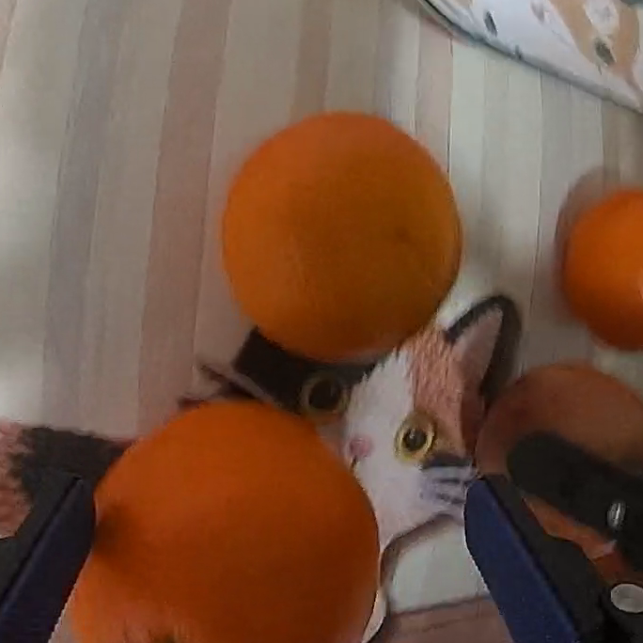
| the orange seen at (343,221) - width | 2.4 inches |
